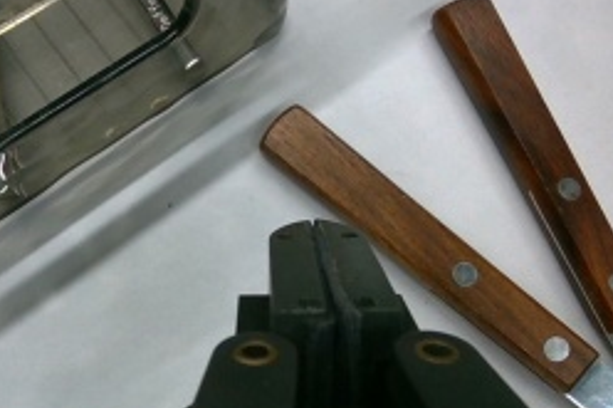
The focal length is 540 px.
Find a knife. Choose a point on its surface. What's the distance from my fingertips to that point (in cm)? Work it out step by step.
Where the fingertips would meet: pixel (315, 263), depth ≈ 11.4 cm
Knife: pixel (470, 33), depth ≈ 14.7 cm
Forward = object depth − fingertip depth = 14.7 − 11.4 = 3.3 cm
Right of the fingertips ≈ 4.6 cm
Down from the fingertips ≈ -6.1 cm
Total distance = √(forward² + right² + down²) = √(3.3² + 4.6² + (-6.1)²) = 8.3 cm
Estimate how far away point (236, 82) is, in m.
0.152
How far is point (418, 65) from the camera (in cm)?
15.5
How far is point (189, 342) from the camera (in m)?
0.134
